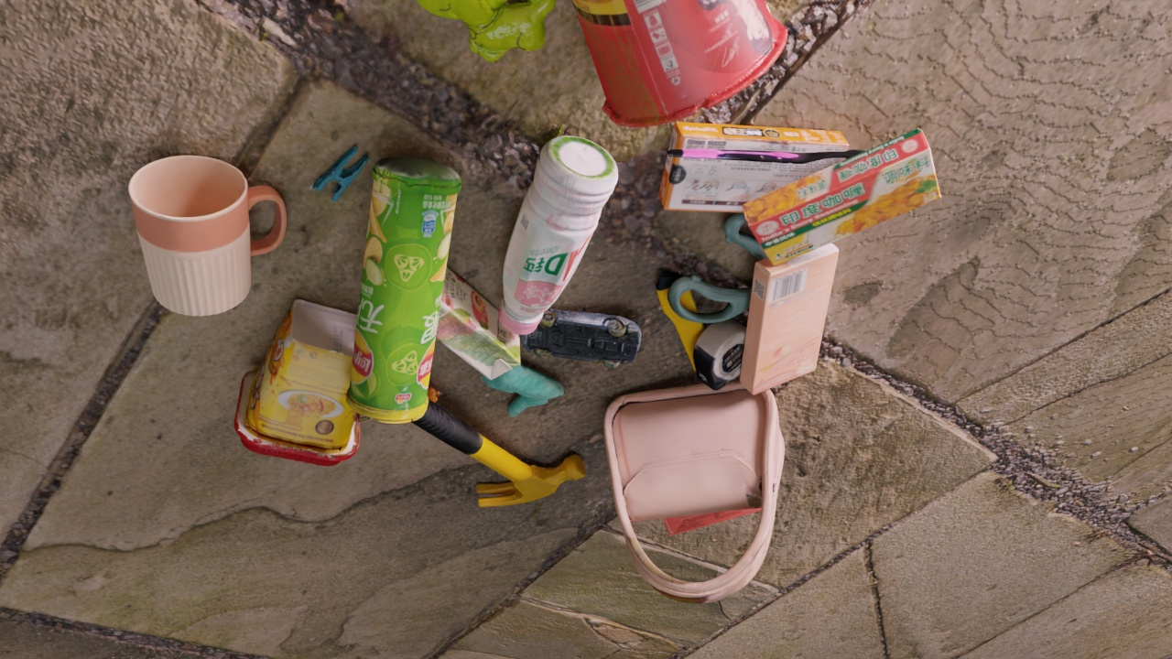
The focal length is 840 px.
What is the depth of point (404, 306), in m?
0.67
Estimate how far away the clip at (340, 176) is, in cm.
69.6
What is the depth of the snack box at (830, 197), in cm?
72.9
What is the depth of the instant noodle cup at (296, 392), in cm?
79.9
